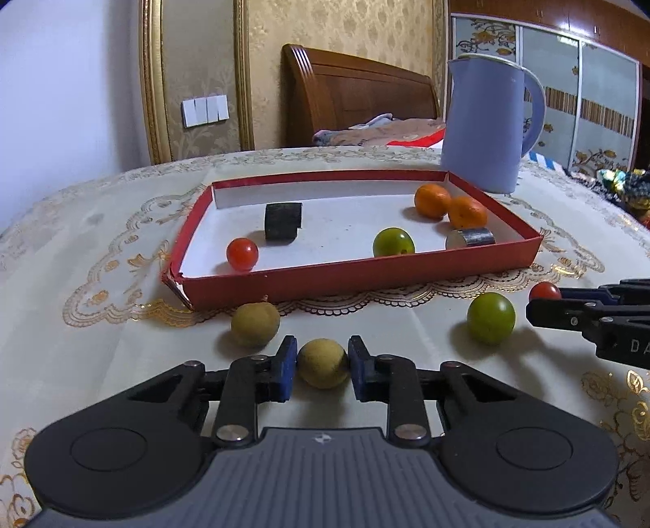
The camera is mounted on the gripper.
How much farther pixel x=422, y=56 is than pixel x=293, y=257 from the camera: 177.1cm.
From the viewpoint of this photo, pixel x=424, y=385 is 9.4cm away.
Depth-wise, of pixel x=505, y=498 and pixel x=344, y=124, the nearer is pixel x=505, y=498.
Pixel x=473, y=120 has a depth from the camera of 40.1cm.
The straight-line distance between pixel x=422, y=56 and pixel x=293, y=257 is 269.1cm.
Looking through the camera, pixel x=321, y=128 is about 117.9cm away.
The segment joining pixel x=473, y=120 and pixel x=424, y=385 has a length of 46.3cm.
